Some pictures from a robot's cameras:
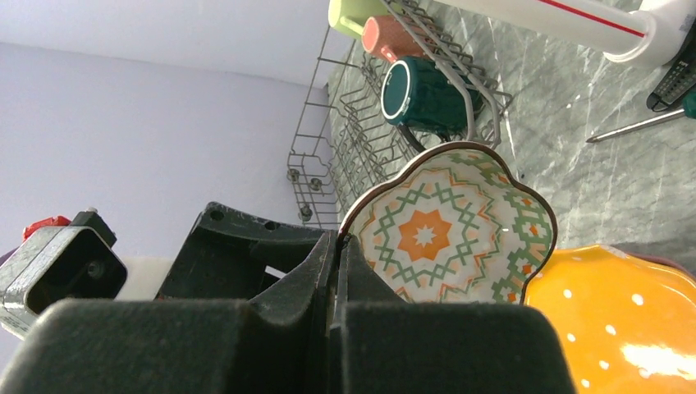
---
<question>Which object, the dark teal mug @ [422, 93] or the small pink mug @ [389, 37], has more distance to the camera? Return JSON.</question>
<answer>{"value": "small pink mug"}</answer>
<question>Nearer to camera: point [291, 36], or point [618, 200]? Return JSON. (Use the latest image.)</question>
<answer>{"value": "point [618, 200]"}</answer>
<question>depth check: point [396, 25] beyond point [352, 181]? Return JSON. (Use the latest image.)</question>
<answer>{"value": false}</answer>
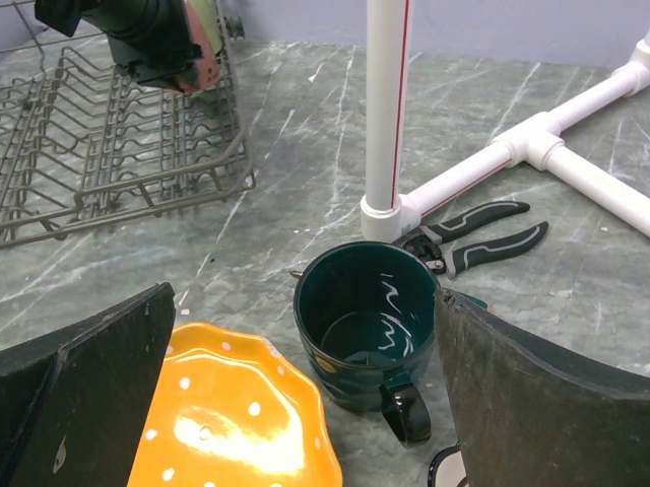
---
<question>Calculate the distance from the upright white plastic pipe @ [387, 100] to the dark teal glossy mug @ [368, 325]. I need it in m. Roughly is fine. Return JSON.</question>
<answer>{"value_m": 0.16}</answer>
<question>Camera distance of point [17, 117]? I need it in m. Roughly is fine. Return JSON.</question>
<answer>{"value_m": 0.56}</answer>
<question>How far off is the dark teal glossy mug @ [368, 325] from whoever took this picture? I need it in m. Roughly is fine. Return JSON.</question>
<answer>{"value_m": 0.34}</answer>
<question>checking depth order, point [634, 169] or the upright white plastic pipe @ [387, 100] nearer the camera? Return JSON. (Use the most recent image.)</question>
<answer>{"value": "upright white plastic pipe @ [387, 100]"}</answer>
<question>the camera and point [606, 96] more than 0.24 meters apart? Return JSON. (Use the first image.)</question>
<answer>{"value": true}</answer>
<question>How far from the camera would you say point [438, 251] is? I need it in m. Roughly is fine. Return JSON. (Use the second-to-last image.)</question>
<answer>{"value_m": 0.17}</answer>
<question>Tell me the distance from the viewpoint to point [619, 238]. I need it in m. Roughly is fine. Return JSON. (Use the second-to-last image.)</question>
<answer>{"value_m": 0.29}</answer>
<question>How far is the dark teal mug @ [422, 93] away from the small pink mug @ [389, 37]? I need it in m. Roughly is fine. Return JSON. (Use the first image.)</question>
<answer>{"value_m": 0.12}</answer>
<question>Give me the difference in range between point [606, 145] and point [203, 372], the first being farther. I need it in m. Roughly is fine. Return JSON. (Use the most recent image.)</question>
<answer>{"value_m": 0.16}</answer>
